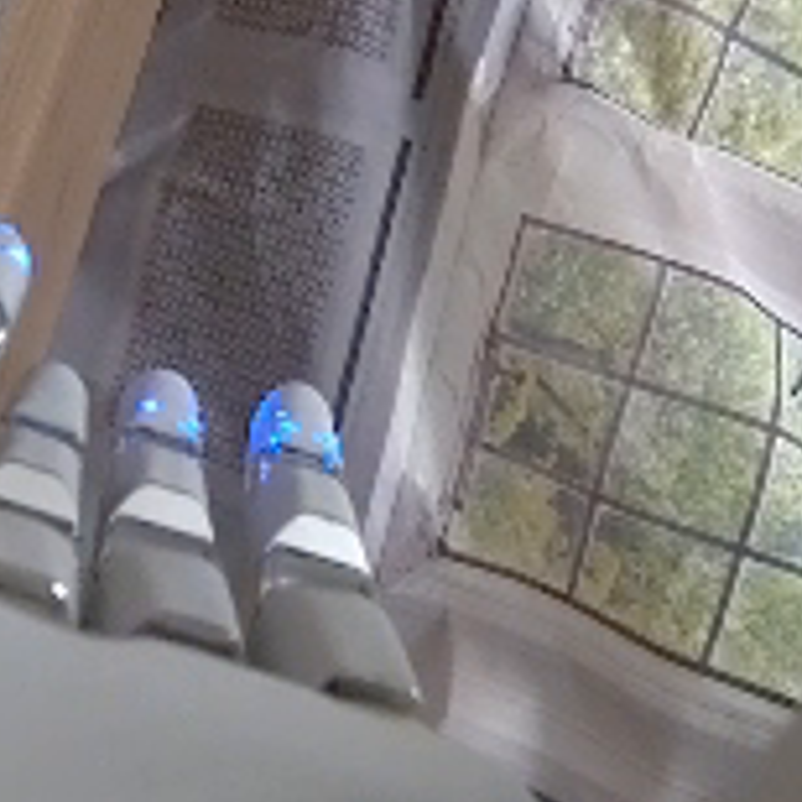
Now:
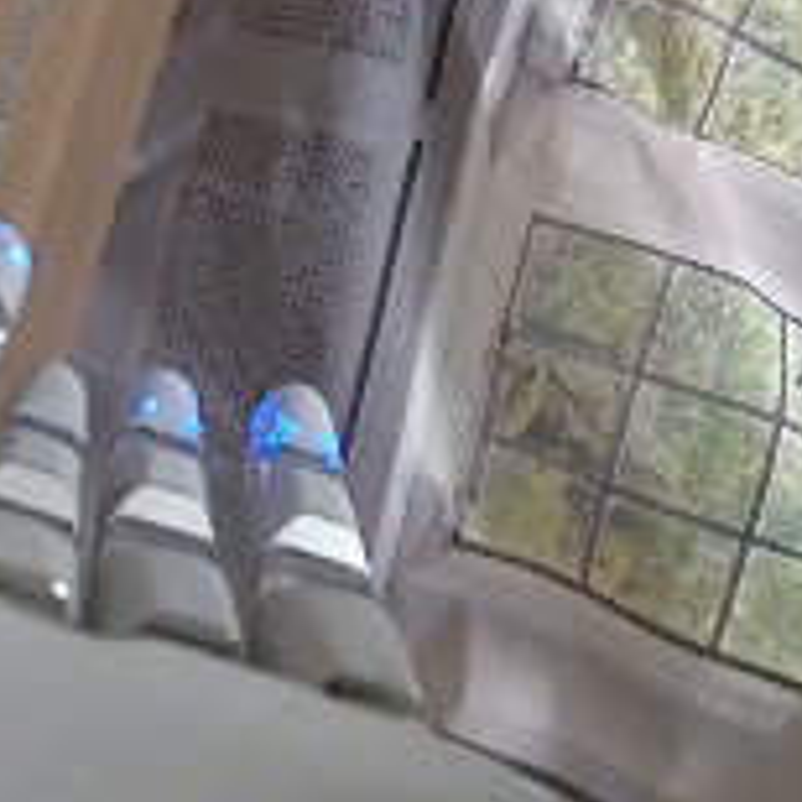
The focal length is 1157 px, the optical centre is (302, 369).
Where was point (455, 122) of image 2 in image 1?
[445, 120]
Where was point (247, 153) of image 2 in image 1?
[230, 150]
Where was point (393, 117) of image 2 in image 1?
[381, 114]
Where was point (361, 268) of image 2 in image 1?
[347, 269]
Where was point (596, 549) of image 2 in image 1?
[584, 559]
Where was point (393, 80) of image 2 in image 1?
[381, 77]
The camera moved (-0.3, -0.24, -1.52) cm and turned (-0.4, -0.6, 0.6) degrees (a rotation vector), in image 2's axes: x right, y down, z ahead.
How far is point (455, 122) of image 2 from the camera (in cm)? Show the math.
Match in image 1: (445, 120)
Lens distortion: small, but non-square pixels can throw off triangulation
Depth ≈ 58.8 cm
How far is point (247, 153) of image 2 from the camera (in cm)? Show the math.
Match in image 1: (230, 150)
Lens distortion: small, but non-square pixels can throw off triangulation
Depth ≈ 60.5 cm
